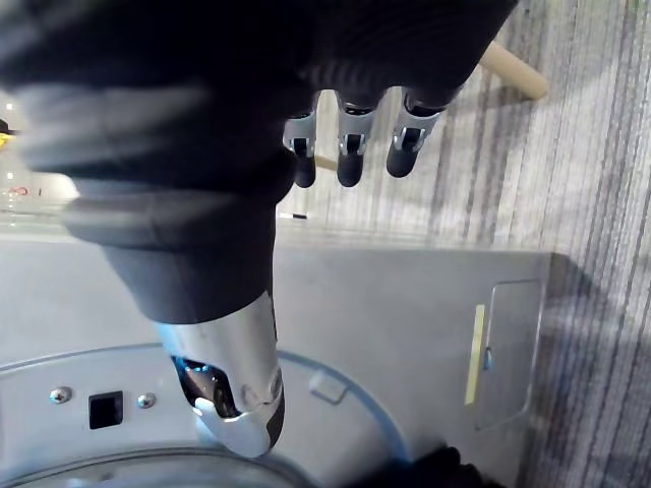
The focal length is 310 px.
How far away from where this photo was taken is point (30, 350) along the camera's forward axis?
0.404 feet

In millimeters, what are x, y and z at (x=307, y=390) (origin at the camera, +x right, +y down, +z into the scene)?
(-6, 85, 193)

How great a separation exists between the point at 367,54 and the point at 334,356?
0.176 m

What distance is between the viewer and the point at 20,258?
0.121 m

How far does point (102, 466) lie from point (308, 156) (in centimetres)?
18.3

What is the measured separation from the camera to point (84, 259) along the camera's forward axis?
0.131 metres

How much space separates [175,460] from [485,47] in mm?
216

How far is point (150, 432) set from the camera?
6.18 inches

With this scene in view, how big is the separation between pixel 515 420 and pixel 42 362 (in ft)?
1.335

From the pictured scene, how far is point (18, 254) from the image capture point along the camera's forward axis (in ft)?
0.395

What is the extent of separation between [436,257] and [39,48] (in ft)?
0.800

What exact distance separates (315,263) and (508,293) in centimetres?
21.6

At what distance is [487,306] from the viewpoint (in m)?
0.280

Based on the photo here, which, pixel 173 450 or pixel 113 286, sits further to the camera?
pixel 173 450

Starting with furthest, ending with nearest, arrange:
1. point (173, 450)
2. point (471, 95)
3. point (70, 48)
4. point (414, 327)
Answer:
point (471, 95), point (414, 327), point (173, 450), point (70, 48)

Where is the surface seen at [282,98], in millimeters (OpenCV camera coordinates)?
(-5, -24, 46)

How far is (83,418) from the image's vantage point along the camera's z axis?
14.1 cm

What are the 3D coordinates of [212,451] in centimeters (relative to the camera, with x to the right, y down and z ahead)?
(-5.9, 11.0, 17.1)

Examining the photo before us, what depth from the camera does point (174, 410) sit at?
0.160 meters

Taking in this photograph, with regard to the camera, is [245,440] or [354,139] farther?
[354,139]

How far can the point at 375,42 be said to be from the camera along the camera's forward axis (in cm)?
5.6

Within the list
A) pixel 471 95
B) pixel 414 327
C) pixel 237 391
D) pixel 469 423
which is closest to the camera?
pixel 237 391

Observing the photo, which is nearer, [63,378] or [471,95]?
[63,378]
